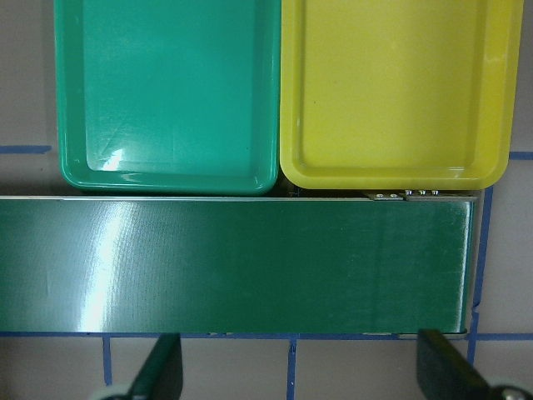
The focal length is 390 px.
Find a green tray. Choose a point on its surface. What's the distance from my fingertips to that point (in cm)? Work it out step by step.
Where the fingertips would meet: at (296, 339), depth ≈ 16.0 cm
Green tray: at (169, 82), depth ≈ 45.4 cm
Forward = object depth - fingertip depth = 45.4 - 16.0 = 29.4 cm
Right of the fingertips ≈ -12.7 cm
Down from the fingertips ≈ -19.5 cm
Total distance = √(forward² + right² + down²) = √(29.4² + (-12.7)² + (-19.5)²) = 37.5 cm
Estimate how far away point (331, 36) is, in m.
0.45
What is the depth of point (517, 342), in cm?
51.6
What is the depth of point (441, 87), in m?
0.46
